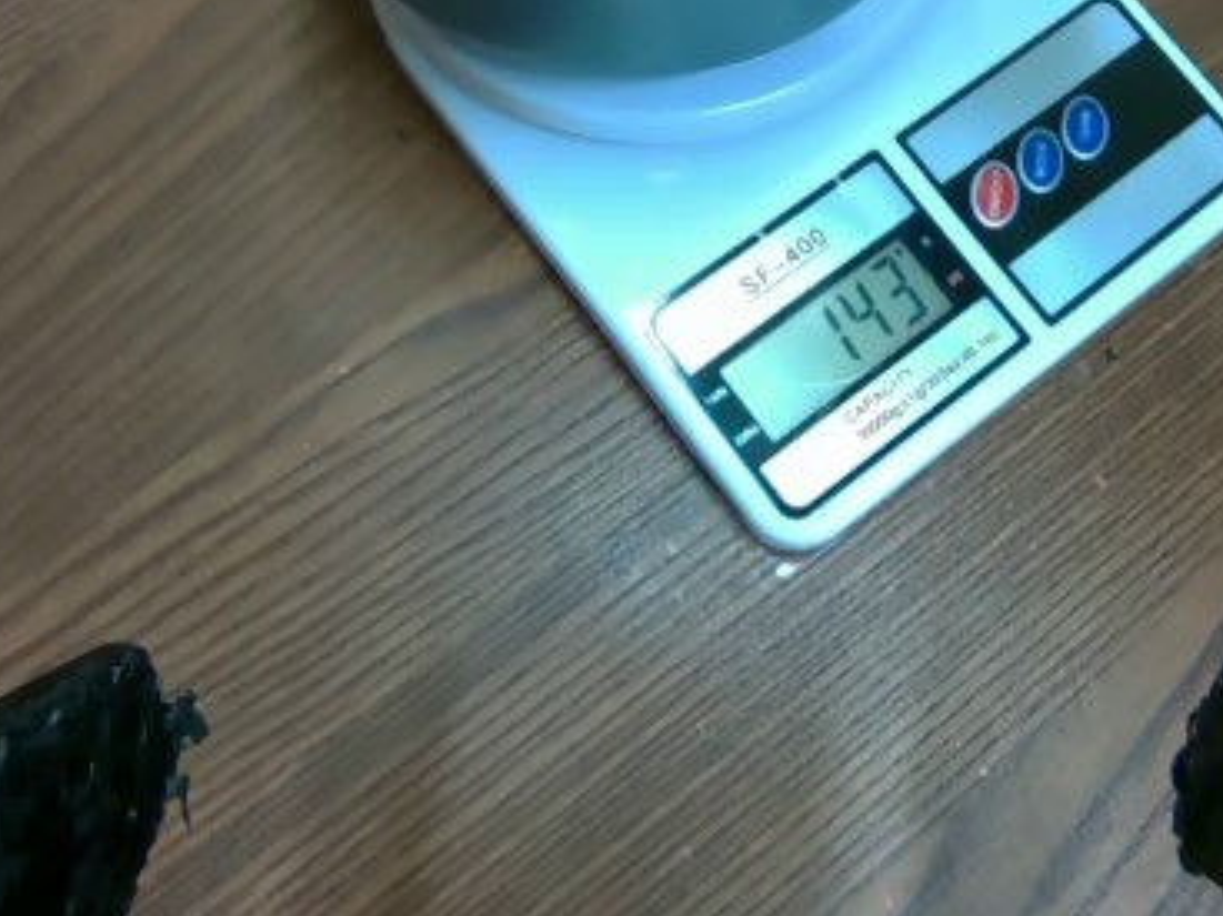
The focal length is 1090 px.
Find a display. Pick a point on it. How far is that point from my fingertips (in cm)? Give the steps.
Where the fingertips would meet: at (690, 708), depth ≈ 9.5 cm
Display: at (878, 308), depth ≈ 24.0 cm
Forward = object depth - fingertip depth = 24.0 - 9.5 = 14.5 cm
Right of the fingertips ≈ 4.0 cm
Down from the fingertips ≈ -3.8 cm
Distance = √(forward² + right² + down²) = √(14.5² + 4.0² + (-3.8)²) = 15.5 cm
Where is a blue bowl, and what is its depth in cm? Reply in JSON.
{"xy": [678, 18], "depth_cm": 18.8}
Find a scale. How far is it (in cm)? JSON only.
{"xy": [848, 221], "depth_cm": 24.4}
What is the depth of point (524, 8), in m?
0.18
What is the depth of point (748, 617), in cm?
23.5
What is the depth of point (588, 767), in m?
0.23
